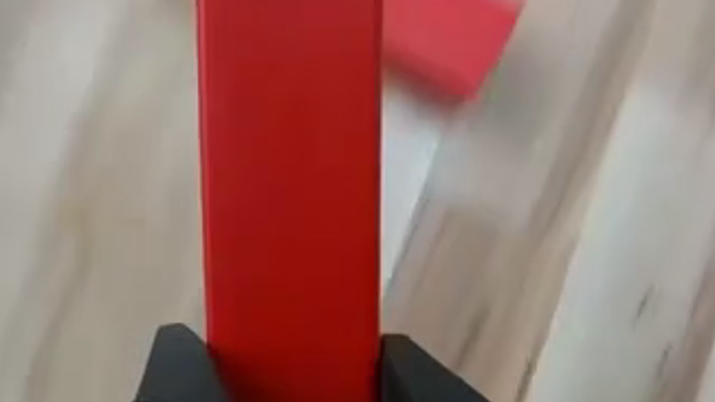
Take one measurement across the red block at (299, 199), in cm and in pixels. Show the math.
Real size ≈ 2.2 cm
Edges: (203, 199), (379, 199)
Apparent size = 379 - 203 = 176 px
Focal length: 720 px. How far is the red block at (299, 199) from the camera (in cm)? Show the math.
Depth = focal length * real size / apparent size = 720 * 2.2 / 176 = 9.0 cm
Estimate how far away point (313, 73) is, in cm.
8.7
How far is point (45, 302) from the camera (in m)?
0.173
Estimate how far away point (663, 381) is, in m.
0.184
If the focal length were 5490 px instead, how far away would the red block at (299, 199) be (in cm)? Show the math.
Depth = focal length * real size / apparent size = 5490 * 2.2 / 176 = 68.6 cm
